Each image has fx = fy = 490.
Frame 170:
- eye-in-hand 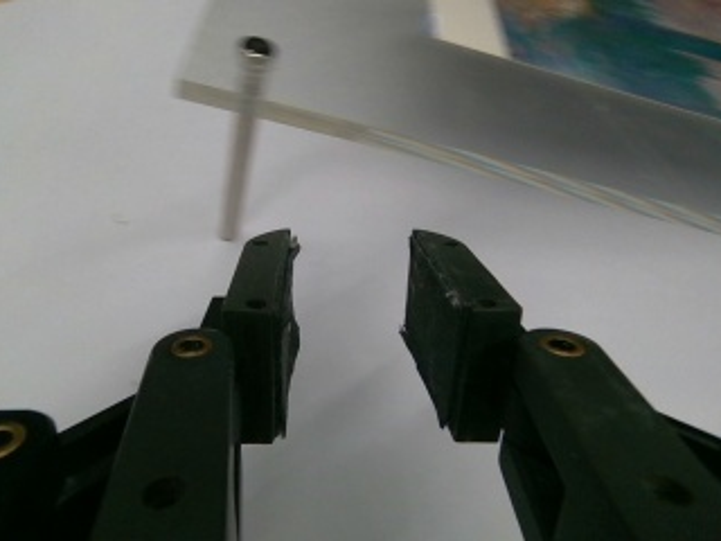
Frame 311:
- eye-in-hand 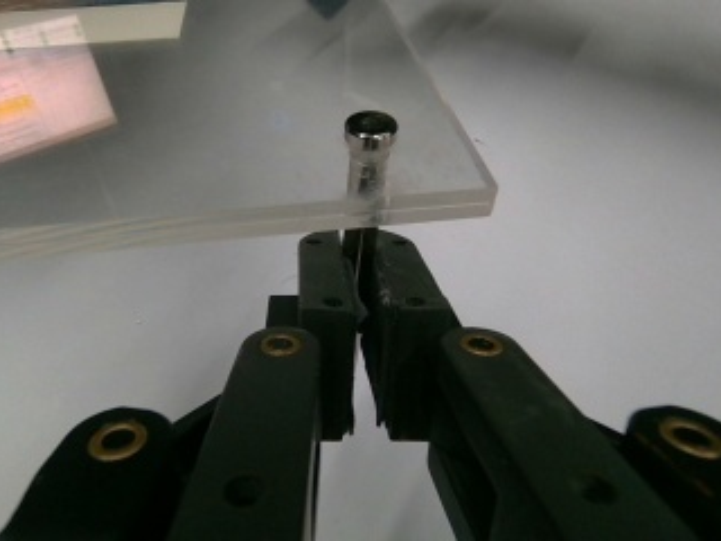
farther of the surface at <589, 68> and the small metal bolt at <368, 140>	the surface at <589, 68>
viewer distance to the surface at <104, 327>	5 in
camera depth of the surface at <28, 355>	5 in
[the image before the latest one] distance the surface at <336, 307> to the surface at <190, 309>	2 in
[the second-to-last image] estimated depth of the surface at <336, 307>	6 in
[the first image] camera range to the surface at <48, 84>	8 in
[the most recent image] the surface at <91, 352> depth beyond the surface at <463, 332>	2 in
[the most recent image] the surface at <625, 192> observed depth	8 in
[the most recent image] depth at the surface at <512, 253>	7 in
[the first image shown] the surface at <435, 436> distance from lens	5 in
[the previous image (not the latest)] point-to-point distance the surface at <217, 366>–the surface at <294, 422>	3 in
